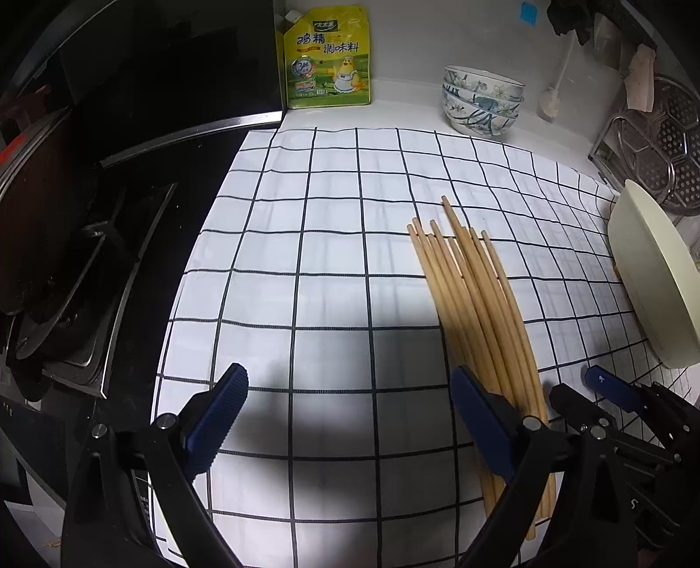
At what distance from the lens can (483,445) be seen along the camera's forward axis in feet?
0.244

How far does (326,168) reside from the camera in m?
0.241

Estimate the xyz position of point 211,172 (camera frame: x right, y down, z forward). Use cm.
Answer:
(-15.6, -13.7, 25.1)

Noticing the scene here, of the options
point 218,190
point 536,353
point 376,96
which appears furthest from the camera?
point 376,96

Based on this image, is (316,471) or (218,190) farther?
(218,190)

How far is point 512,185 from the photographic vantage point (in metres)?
0.255

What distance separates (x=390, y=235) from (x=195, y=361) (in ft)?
0.545

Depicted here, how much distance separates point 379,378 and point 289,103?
1.296ft

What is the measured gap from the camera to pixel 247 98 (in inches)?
11.07

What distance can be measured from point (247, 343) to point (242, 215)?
113mm

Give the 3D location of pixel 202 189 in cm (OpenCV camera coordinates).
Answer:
(-15.4, -10.9, 23.6)

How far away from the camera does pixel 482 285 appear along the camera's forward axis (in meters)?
0.183

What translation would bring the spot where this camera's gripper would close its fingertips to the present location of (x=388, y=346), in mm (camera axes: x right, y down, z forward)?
(24, -2, 31)

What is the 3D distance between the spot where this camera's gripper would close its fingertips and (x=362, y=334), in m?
0.036

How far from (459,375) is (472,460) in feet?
0.247

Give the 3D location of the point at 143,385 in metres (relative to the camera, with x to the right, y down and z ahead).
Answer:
(-0.146, 0.065, 0.140)

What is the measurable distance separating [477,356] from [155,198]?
0.346 meters

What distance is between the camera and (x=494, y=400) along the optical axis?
3.15 inches

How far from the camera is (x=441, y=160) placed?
0.845ft

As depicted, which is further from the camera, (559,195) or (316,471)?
(559,195)

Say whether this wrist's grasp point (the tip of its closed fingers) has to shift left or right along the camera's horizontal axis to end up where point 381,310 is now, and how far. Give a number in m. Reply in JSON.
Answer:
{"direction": "right", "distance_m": 0.021}

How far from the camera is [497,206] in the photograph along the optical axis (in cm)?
23.3

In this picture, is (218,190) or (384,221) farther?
(218,190)

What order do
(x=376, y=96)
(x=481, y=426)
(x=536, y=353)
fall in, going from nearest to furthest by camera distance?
(x=481, y=426) < (x=536, y=353) < (x=376, y=96)

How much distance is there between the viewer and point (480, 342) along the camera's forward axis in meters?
0.163

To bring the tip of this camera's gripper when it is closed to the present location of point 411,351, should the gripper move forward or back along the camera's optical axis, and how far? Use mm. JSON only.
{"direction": "forward", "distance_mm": 31}

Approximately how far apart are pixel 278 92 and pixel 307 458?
40.6cm
